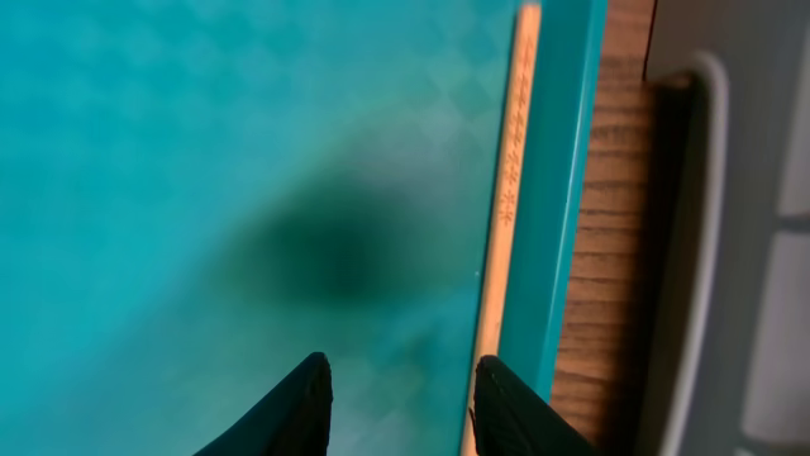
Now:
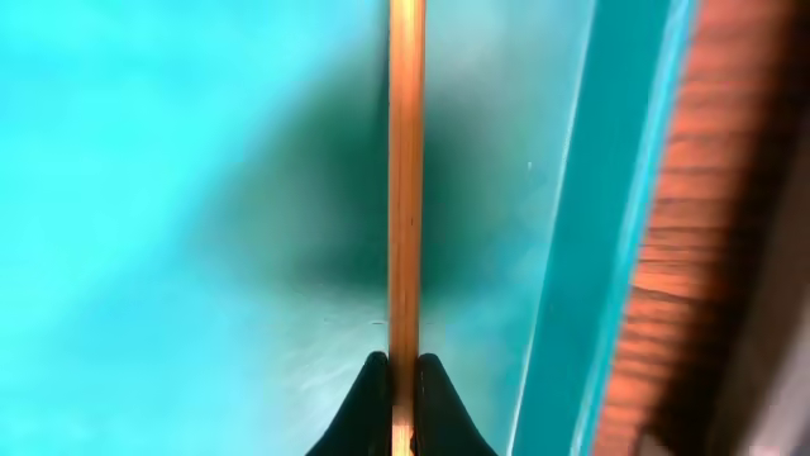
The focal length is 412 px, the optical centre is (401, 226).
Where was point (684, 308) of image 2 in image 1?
[598, 388]
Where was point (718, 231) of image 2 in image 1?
[617, 325]
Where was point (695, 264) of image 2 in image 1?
[604, 351]
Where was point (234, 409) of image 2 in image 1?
out of view
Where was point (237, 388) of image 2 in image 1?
out of view
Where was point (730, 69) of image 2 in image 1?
[613, 209]
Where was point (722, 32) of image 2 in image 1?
[604, 184]
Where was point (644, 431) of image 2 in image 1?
out of view
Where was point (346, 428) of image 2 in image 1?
on the gripper
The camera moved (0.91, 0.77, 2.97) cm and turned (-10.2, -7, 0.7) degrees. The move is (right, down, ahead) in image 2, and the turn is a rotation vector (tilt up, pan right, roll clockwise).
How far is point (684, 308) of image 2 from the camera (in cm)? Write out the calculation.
Same point in image 1: (598, 388)
Lens distortion: small
With the camera's turn undone = (598, 388) rotated by (10.2, 7, -0.7) degrees = (653, 313)
Parallax in x = 653 − 684 = -31 px
Pixels from centre = 653 − 401 = 252 px
Depth = (focal length × move right − pixels from centre × move ahead) / parallax = (412 × 0.91 − 252 × 2.97) / (-31) = (374.92 − 748.44) / (-31) = -373.52 / (-31) = 12.0 cm
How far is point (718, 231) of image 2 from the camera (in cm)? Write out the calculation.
Same point in image 1: (617, 325)
Lens distortion: small
With the camera's turn undone = (617, 325) rotated by (10.2, 7, -0.7) degrees = (680, 251)
Parallax in x = 680 − 718 = -38 px
Pixels from centre = 680 − 401 = 279 px
Depth = (focal length × move right − pixels from centre × move ahead) / parallax = (412 × 0.91 − 279 × 2.97) / (-38) = (374.92 − 828.63) / (-38) = -453.71 / (-38) = 11.9 cm
